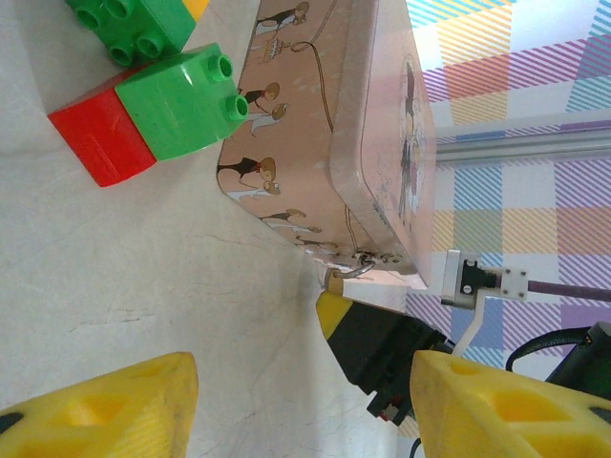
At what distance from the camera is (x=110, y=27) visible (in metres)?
0.141

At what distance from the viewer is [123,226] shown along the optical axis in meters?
0.161

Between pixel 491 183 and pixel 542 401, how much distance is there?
769 millimetres

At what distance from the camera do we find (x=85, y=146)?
0.458 feet

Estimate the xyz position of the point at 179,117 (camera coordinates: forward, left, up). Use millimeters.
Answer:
(141, 45, 42)

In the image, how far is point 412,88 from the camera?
29.6cm

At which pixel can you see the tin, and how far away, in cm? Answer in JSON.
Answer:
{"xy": [315, 143], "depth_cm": 18.9}

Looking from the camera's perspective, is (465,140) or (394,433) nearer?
(394,433)

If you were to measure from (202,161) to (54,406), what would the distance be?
157mm

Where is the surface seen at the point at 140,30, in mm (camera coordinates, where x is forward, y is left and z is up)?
(140, 60, 75)

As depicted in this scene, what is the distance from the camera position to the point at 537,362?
63.2 centimetres

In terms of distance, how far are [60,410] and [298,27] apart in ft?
0.746

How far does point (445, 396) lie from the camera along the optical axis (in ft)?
0.241

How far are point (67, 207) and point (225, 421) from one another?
155 mm

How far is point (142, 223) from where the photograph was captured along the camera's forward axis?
170 mm

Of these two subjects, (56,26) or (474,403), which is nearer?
(474,403)

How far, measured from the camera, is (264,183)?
0.203 metres

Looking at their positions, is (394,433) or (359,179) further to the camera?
(394,433)
